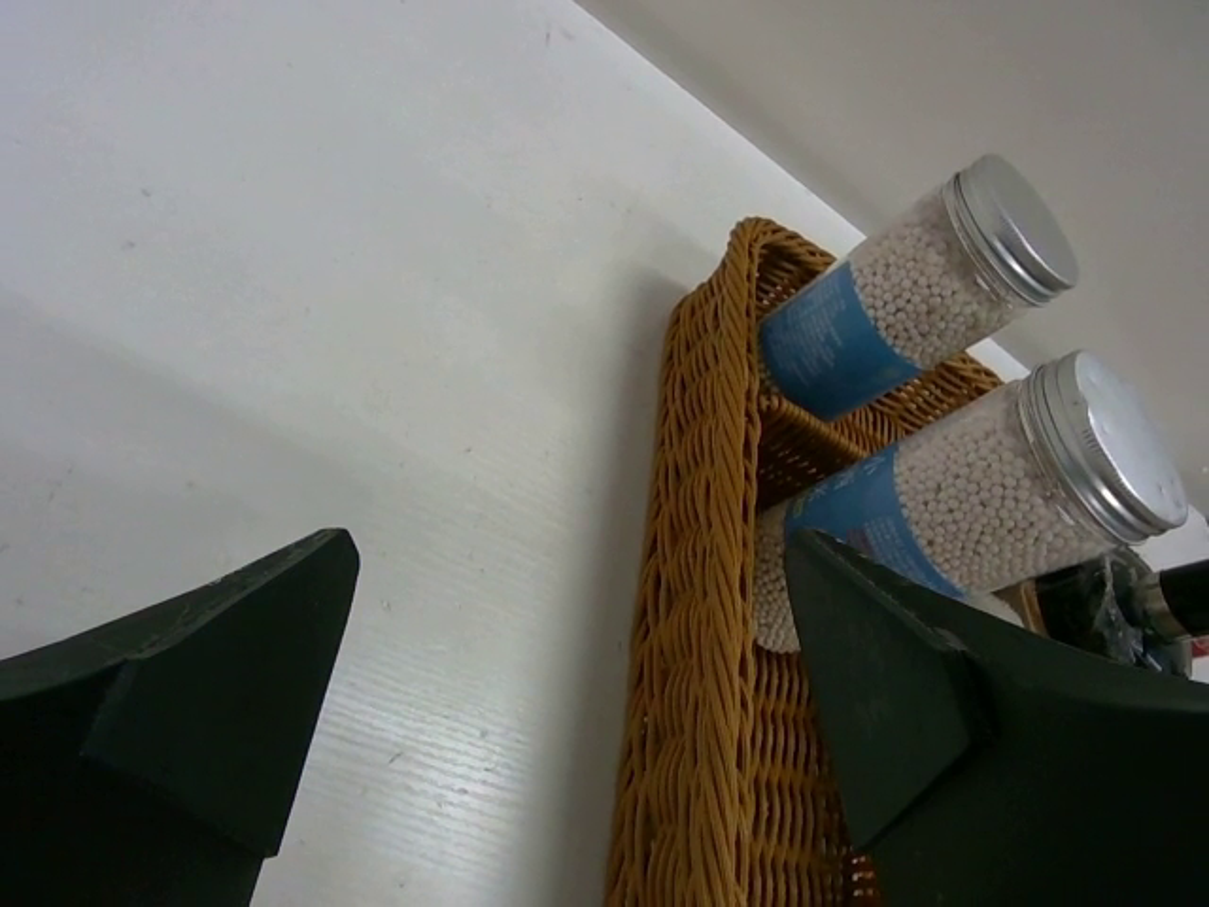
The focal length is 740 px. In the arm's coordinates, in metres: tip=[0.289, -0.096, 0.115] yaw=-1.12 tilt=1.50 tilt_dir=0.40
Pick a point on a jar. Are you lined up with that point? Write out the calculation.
Jar: pixel (975, 254)
Spot straight below the gripper: (379, 681)
Offset right in the picture ≈ 0.133 m
Offset up in the picture ≈ 0.132 m
Picture right, in the arm's axes = (cos(yaw), sin(yaw)) = (cos(-1.12), sin(-1.12)) = (0.436, -0.900)
Picture up, in the arm's axes = (-sin(yaw), cos(yaw)) = (0.900, 0.436)
Move = offset right · picture right + offset up · picture up = 0.133 · (0.436, -0.900) + 0.132 · (0.900, 0.436) = (0.177, -0.062) m
Goal = tip + move = (0.289, -0.096) + (0.177, -0.062) = (0.466, -0.158) m
Length of the move = √(0.177² + (-0.062)²) = 0.188 m
Lined up (within 0.02 m)? 0.188 ≥ 0.02, so no
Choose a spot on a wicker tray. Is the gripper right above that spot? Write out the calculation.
Wicker tray: pixel (728, 817)
Spot straight below the gripper: (379, 681)
Offset right in the picture ≈ 0.078 m
Offset up in the picture ≈ -0.039 m
Picture right, in the arm's axes = (cos(yaw), sin(yaw)) = (cos(-1.12), sin(-1.12)) = (0.436, -0.900)
Picture up, in the arm's axes = (-sin(yaw), cos(yaw)) = (0.900, 0.436)
Move = offset right · picture right + offset up · picture up = 0.078 · (0.436, -0.900) + (-0.039) · (0.900, 0.436) = (-0.001, -0.087) m
Goal = tip + move = (0.289, -0.096) + (-0.001, -0.087) = (0.288, -0.183) m
Length of the move = √((-0.001)² + (-0.087)²) = 0.087 m
Lined up (within 0.02 m)? 0.087 ≥ 0.02, so no
